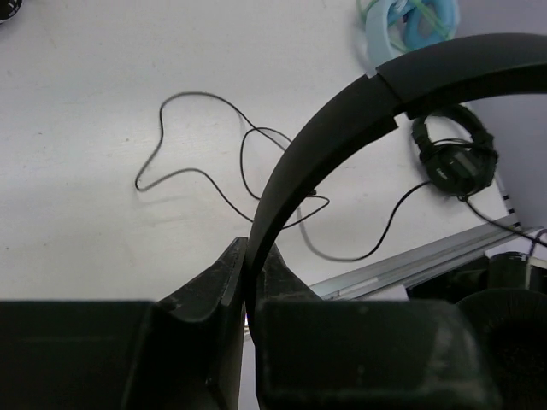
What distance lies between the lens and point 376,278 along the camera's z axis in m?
0.513

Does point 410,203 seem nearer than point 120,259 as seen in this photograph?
No

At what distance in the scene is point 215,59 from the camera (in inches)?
19.70

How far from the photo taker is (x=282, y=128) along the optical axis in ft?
1.688

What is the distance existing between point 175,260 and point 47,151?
196mm

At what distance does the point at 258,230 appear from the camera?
9.8cm

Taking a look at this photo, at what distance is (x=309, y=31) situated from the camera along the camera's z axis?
0.582 m

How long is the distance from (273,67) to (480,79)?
1.677ft

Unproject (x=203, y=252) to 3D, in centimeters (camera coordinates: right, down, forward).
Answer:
(-8.0, 5.6, 42.7)

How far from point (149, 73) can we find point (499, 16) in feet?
2.269

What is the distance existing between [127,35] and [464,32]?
2.294ft

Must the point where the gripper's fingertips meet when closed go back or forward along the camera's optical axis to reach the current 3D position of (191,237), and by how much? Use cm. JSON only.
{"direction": "forward", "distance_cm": 27.7}

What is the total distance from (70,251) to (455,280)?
0.551 m

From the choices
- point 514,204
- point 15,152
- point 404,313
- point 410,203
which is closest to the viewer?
point 404,313

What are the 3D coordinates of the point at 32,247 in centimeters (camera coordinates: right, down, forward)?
(-25.5, 4.2, 36.1)

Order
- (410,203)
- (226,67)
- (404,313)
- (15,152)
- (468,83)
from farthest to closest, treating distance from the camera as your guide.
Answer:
1. (410,203)
2. (226,67)
3. (15,152)
4. (468,83)
5. (404,313)

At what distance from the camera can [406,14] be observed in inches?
25.15

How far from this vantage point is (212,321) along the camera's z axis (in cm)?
6.0

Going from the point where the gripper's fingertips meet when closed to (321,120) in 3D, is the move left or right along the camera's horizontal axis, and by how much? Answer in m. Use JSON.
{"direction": "right", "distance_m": 0.019}

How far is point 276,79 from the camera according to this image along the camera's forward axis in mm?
532

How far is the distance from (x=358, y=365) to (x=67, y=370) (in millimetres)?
26

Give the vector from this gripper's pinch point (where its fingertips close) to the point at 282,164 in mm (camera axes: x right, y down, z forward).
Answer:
(10, -29, -55)

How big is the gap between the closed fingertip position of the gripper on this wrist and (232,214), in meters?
0.306

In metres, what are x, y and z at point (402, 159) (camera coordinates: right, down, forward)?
(0.239, -0.087, 0.591)

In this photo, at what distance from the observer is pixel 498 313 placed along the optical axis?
0.159 m

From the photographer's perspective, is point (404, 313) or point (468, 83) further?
point (468, 83)

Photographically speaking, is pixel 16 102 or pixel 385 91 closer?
pixel 385 91
